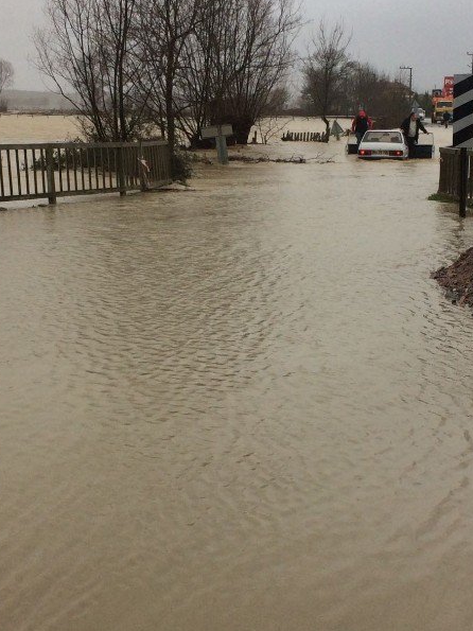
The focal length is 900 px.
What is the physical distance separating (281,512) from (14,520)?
1.07m

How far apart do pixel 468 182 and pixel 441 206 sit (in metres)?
0.69

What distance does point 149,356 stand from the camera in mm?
5991

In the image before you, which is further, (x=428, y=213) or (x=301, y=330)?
(x=428, y=213)

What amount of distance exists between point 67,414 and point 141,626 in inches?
84.2

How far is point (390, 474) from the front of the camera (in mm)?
4034

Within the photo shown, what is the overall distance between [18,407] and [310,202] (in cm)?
1292

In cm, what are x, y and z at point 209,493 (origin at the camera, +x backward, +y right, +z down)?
(-384, -12, 76)

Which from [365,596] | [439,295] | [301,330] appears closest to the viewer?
[365,596]

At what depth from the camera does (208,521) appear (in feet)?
11.8

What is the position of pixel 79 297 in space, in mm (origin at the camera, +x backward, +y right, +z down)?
(-8000, -1402, -161)

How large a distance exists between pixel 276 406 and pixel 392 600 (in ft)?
6.78

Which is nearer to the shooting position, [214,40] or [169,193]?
[169,193]

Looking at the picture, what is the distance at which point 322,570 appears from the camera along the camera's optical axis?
3210mm

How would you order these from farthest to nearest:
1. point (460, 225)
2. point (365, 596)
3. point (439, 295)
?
point (460, 225) > point (439, 295) > point (365, 596)

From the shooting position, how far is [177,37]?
25.0 m

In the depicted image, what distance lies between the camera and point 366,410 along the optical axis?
4.92m

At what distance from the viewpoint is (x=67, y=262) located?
32.7 ft

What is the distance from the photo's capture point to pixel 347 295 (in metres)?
8.04

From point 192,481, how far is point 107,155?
15.3 meters

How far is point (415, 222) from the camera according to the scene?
1366cm

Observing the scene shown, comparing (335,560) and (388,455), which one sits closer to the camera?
(335,560)

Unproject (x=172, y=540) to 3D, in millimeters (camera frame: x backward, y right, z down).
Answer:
(-3426, -244, 855)
